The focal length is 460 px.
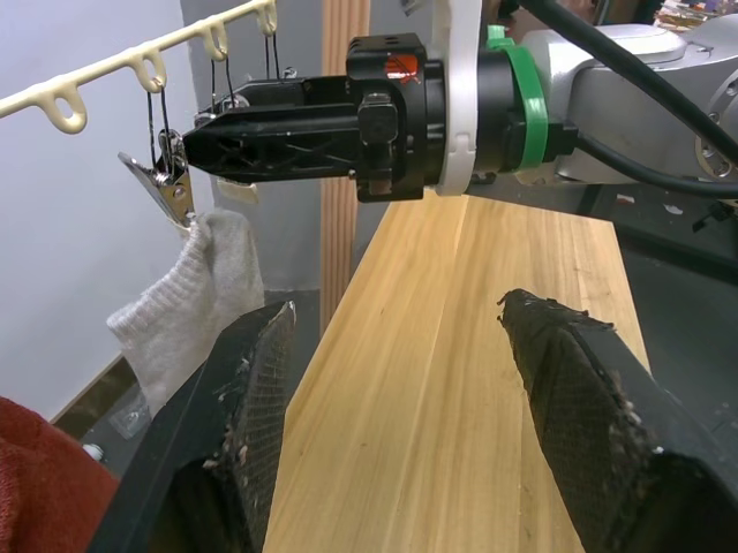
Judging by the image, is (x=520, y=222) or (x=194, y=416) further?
(x=520, y=222)

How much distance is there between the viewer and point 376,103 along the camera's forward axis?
150 mm

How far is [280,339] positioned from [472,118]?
0.367 ft

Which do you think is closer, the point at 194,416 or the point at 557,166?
the point at 194,416

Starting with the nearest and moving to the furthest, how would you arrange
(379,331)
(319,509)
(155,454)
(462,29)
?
(155,454) < (462,29) < (319,509) < (379,331)

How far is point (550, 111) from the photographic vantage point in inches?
6.56

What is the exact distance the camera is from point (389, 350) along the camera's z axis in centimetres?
39.7

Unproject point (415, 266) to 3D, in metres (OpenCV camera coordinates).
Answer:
(0.052, -0.006, 0.494)

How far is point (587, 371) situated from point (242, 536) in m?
0.056

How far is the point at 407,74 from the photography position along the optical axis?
158 mm

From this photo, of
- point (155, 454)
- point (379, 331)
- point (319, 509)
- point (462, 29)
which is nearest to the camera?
point (155, 454)

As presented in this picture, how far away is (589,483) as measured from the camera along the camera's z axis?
68 millimetres

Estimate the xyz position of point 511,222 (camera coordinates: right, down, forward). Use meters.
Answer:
(0.179, -0.061, 0.565)

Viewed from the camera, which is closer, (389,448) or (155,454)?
(155,454)

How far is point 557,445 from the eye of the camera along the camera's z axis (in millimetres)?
79

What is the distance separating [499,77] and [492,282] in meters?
0.336

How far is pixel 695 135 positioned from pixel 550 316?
0.459 feet

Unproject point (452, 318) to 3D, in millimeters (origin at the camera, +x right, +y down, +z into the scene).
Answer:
(81, 44, 433)

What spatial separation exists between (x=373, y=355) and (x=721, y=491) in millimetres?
343

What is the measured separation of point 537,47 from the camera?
6.58 inches

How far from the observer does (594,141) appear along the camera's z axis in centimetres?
16.6

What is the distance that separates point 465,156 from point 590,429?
0.119 metres

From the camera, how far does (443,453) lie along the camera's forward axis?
32.4 cm
